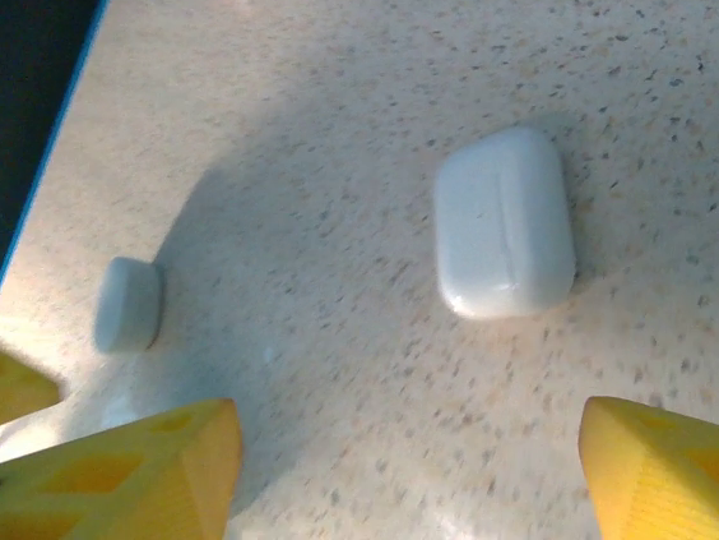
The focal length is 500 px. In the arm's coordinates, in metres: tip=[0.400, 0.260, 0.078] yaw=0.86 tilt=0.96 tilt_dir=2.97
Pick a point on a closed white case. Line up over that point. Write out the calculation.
Closed white case: at (505, 224)
Going straight down, the gripper lands at: (554, 416)
Error right in the image ~ -0.002 m
Error up in the image ~ 0.054 m
Image right, in the arm's axes = (cos(yaw), sin(yaw)) = (cos(0.86), sin(0.86)) = (0.652, 0.758)
Image up, in the arm's axes = (-sin(yaw), cos(yaw)) = (-0.758, 0.652)
Move = error right * image right + error up * image up = -0.002 * (0.652, 0.758) + 0.054 * (-0.758, 0.652) = (-0.042, 0.034) m
Goal = tip + move = (0.400, 0.260) + (-0.042, 0.034) = (0.358, 0.294) m
Distance to move = sqrt((-0.042)**2 + 0.034**2) = 0.054 m
Already lined up (within 0.02 m)? 0.054 >= 0.02, so no
